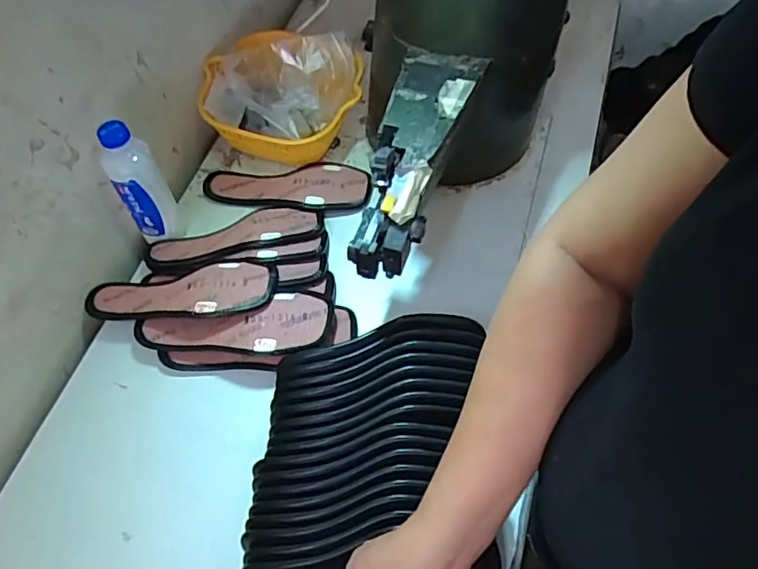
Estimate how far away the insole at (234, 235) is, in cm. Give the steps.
Edge pixels: (144, 259), (322, 216)
True size ≈ 22.8 cm
Size in the image = sqrt((322 - 144)^2 + (259 - 216)^2) = 183 px
Focal length ≈ 530 px
Depth = focal length * true size / size in the image = 530 * 22.8 / 183 = 66.0 cm
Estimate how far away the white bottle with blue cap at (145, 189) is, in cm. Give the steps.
Edge pixels: (106, 121), (167, 239)
True size ≈ 15.3 cm
Size in the image = sqrt((167 - 106)^2 + (239 - 121)^2) = 133 px
Depth = focal length * true size / size in the image = 530 * 15.3 / 133 = 61.0 cm
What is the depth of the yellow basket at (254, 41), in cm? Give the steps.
Edge pixels: (198, 97), (362, 97)
True size ≈ 22.0 cm
Size in the image = 362 - 198 = 164 px
Depth = focal length * true size / size in the image = 530 * 22.0 / 164 = 71.1 cm
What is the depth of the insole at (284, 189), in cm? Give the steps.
Edge pixels: (204, 178), (371, 194)
True size ≈ 22.1 cm
Size in the image = sqrt((371 - 204)^2 + (194 - 178)^2) = 168 px
Depth = focal length * true size / size in the image = 530 * 22.1 / 168 = 69.7 cm
